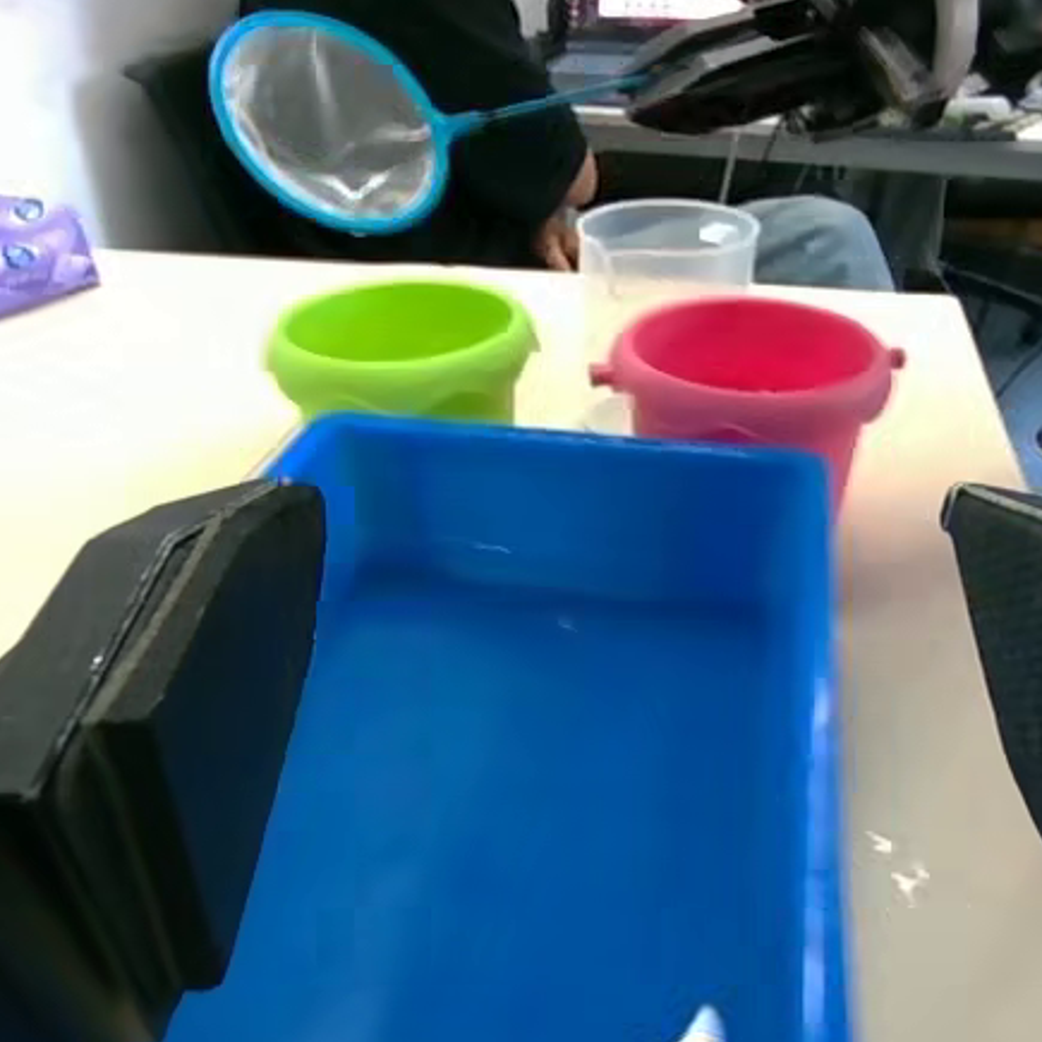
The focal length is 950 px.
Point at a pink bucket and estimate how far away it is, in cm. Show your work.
Pixel: (731, 370)
Endpoints: (623, 330), (865, 422)
Apparent size = √((865 − 623)² + (422 − 330)²) = 259 px
Real size ≈ 10.8 cm
Distance from the camera = focal length × real size / apparent size = 950 × 10.8 / 259 = 39.6 cm
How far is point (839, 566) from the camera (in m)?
0.403
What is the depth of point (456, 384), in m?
0.371
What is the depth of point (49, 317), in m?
0.687
